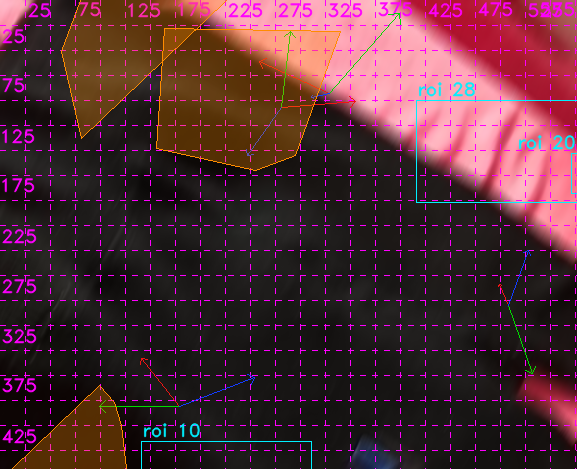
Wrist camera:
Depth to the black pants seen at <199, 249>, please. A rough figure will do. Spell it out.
twenty-two centimetres
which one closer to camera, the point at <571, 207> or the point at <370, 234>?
the point at <370, 234>
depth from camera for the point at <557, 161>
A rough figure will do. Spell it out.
fifty-eight centimetres
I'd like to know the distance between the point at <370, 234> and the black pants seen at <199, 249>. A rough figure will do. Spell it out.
eleven centimetres
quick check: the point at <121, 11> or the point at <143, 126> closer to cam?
the point at <143, 126>
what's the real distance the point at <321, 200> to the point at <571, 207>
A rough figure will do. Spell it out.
thirty-five centimetres
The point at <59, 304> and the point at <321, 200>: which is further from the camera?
the point at <321, 200>
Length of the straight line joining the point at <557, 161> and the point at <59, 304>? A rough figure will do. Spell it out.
fifty-six centimetres
